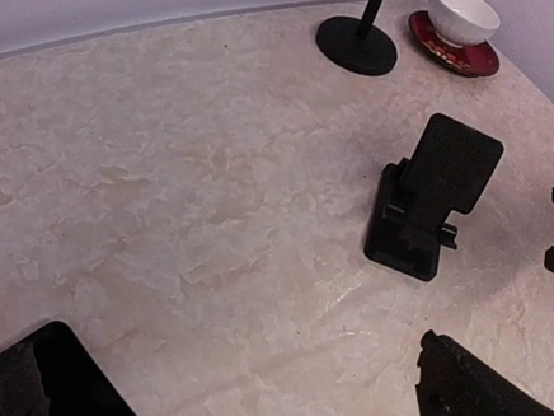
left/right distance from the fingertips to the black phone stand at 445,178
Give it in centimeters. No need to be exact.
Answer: 18 centimeters right.
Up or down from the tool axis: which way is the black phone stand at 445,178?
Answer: Down.
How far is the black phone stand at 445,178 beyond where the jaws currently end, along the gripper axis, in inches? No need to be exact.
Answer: 9 inches.
